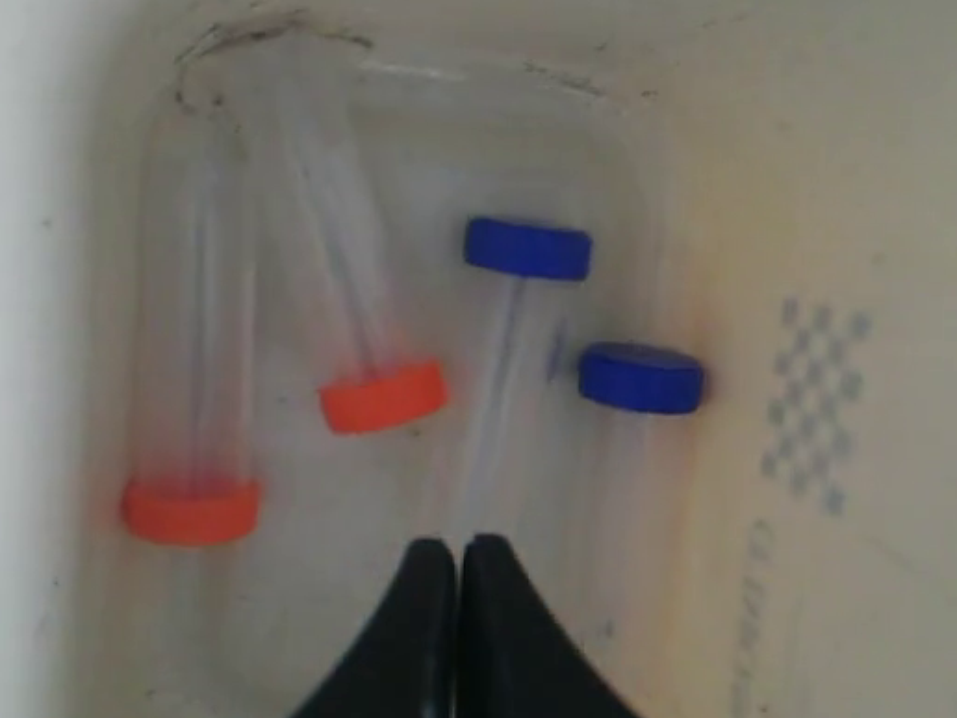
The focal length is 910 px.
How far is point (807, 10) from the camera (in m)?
0.17
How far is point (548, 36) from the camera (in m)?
0.22
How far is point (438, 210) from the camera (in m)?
0.26
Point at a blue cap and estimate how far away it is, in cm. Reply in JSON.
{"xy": [512, 247], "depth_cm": 25.0}
